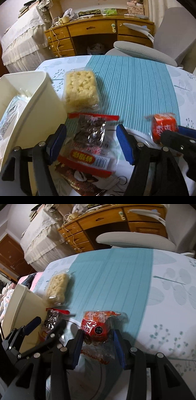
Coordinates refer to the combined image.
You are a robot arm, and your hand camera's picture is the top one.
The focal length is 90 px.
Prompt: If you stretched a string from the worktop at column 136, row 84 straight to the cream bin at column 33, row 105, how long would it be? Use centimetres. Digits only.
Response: 18.2

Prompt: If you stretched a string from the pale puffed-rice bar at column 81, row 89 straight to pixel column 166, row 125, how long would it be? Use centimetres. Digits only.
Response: 14.1

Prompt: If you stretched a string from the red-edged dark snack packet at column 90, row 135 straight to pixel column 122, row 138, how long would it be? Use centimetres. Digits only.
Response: 4.2

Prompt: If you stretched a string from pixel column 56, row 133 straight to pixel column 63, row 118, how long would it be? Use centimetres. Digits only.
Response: 5.7

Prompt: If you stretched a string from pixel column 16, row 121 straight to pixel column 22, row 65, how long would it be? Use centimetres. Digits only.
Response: 162.1

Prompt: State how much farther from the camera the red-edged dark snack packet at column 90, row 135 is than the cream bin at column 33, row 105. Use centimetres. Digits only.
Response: 4.0

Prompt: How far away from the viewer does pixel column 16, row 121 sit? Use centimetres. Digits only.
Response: 13.2

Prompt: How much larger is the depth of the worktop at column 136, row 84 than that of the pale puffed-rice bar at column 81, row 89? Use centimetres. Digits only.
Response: 3.0

